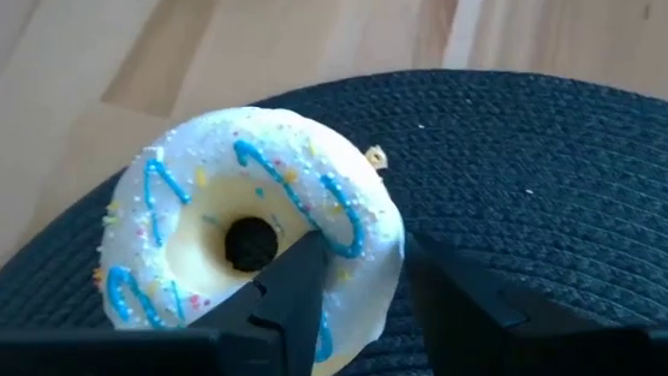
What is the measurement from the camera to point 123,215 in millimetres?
100

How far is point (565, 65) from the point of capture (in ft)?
0.402

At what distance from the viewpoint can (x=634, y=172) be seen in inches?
4.22

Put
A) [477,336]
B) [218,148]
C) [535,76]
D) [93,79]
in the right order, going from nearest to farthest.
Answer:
1. [477,336]
2. [218,148]
3. [535,76]
4. [93,79]

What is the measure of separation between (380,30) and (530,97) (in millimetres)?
54

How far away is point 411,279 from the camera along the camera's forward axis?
9.9 centimetres

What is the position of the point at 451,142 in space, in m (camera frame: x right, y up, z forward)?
(0.035, 0.014, 0.115)

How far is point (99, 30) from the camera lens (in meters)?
0.151

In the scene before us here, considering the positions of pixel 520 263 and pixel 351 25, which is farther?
pixel 351 25

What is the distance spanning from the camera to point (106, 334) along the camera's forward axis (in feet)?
0.115

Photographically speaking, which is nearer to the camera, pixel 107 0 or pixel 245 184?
pixel 245 184

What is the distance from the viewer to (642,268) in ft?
0.336

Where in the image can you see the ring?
(381, 245)

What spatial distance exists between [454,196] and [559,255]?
31 mm

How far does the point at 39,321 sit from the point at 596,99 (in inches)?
7.10

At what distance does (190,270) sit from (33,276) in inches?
2.33

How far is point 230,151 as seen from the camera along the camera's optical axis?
3.82 inches

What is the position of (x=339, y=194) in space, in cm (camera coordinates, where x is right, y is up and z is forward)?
(0.1, -0.1, 9.2)
